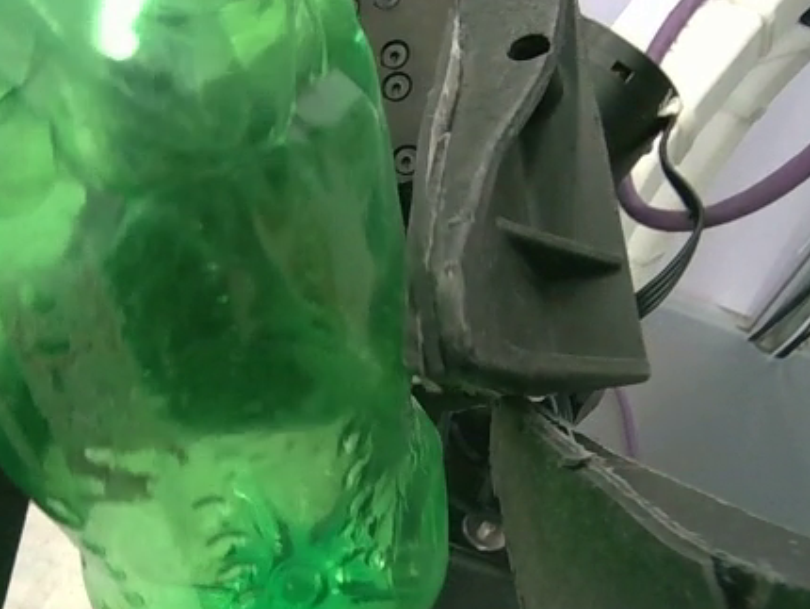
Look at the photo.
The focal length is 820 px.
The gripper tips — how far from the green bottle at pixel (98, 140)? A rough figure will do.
~9 centimeters

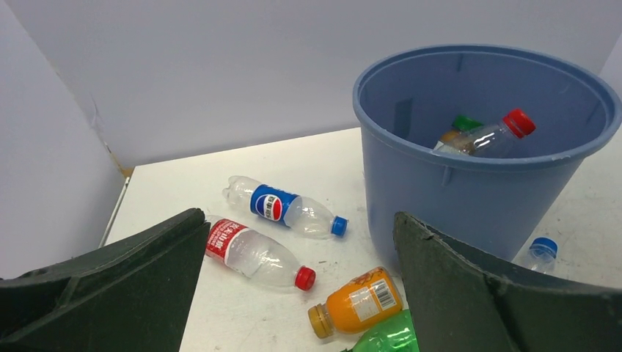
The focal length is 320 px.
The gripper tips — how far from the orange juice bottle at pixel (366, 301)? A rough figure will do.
~29 centimeters

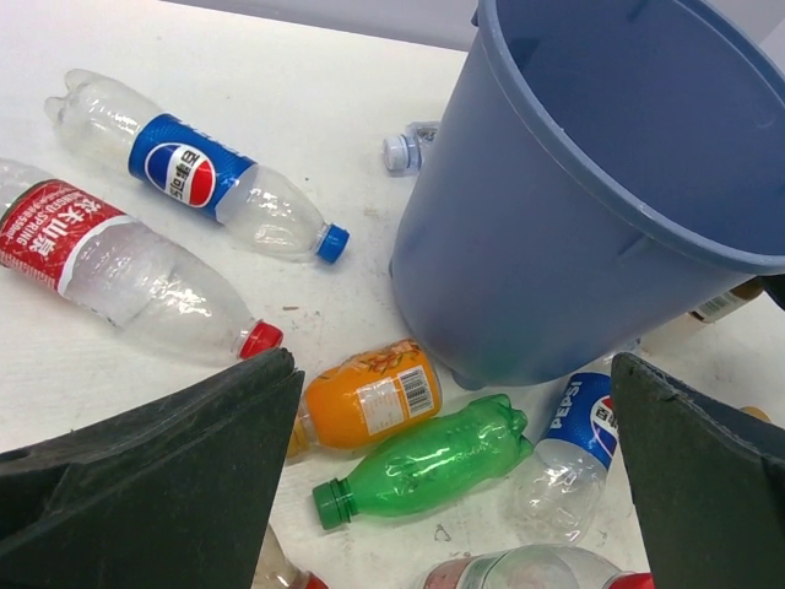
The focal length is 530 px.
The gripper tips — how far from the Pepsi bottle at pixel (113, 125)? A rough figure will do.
~38 centimeters

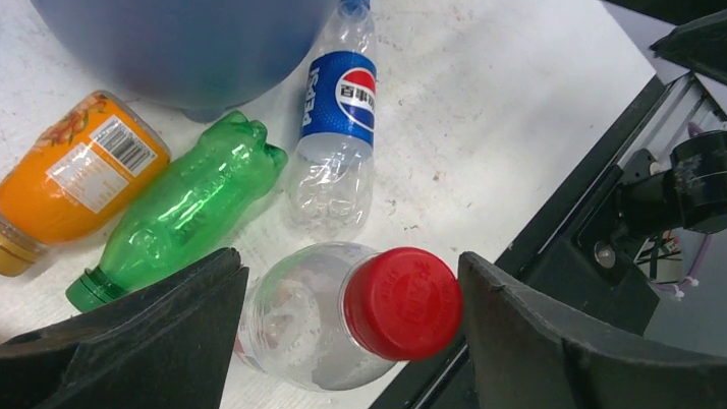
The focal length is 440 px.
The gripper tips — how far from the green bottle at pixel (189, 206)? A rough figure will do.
~17 centimeters

